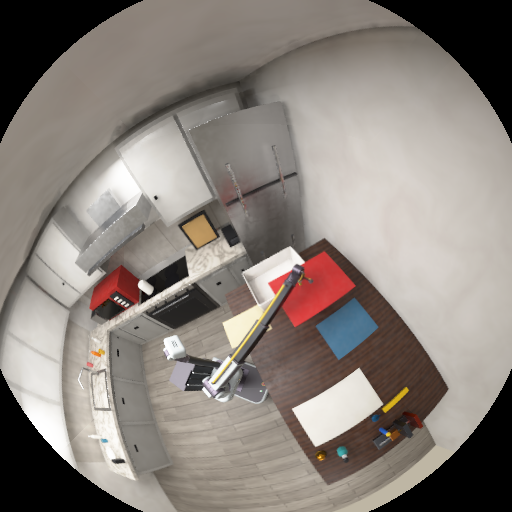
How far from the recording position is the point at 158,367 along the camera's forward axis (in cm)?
218.3

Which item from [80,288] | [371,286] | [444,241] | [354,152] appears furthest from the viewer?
[80,288]

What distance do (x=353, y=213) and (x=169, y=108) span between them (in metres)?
2.184

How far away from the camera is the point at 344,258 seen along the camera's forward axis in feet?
5.185

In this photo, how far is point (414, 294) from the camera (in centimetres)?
81.4

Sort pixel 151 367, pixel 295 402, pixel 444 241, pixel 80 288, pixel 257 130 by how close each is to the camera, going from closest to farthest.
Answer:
1. pixel 444 241
2. pixel 295 402
3. pixel 257 130
4. pixel 80 288
5. pixel 151 367

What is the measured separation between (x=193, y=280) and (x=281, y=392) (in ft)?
5.254

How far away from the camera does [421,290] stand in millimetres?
737

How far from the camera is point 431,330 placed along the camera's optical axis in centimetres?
67.2

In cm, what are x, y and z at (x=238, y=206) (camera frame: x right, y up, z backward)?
(-16.8, 47.5, -156.4)

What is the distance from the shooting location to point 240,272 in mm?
2307

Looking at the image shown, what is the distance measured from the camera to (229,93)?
1052 millimetres

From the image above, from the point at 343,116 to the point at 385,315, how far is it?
5.081 feet

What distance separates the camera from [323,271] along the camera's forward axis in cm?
123.0

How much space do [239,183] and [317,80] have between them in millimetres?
1084

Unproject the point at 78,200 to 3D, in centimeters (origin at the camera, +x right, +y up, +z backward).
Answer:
(-232.7, 72.8, -123.1)

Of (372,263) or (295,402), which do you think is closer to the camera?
(295,402)

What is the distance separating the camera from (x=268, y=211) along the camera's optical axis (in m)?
1.748

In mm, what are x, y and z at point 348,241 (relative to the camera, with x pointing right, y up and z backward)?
(866, 136, -1412)

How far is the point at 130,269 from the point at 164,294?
3.034 ft

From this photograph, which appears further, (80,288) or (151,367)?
(151,367)

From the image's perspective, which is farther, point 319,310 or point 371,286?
point 371,286

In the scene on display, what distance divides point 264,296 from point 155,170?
1632 mm
